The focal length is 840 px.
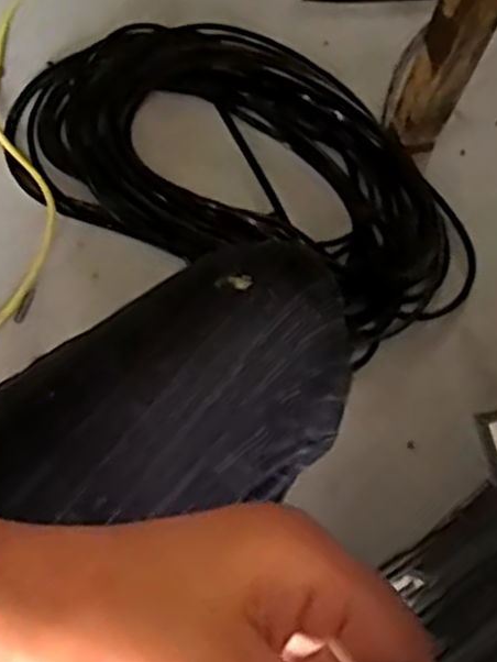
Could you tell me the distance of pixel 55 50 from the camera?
107.6 cm

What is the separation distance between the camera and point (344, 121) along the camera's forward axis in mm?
1036

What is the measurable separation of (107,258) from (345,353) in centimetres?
49.9

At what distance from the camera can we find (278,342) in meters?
0.524

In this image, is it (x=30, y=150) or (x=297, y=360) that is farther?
(x=30, y=150)

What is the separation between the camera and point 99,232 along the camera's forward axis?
3.267ft

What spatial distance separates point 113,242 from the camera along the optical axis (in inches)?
39.41

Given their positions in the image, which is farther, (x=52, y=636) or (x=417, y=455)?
(x=417, y=455)

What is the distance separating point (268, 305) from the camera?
522 mm

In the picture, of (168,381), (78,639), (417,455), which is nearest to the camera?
(78,639)

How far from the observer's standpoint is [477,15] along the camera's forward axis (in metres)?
0.746

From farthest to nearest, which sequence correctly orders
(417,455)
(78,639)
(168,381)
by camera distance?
(417,455), (168,381), (78,639)

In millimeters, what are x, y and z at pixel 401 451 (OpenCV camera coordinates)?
(169, 128, 960)

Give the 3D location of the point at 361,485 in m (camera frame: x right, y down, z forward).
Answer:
(0.123, 0.164, 0.961)

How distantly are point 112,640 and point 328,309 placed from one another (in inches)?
13.78

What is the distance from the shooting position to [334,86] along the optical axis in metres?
1.056

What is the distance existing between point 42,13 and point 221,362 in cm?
77.0

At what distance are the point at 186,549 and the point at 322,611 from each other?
39 millimetres

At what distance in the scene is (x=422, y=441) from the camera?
96.3cm

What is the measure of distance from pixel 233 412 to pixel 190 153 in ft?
1.917

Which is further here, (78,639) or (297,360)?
(297,360)

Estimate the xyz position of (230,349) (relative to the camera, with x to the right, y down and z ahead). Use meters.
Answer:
(-0.011, 0.009, 0.508)

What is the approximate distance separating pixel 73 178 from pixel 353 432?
17.49 inches
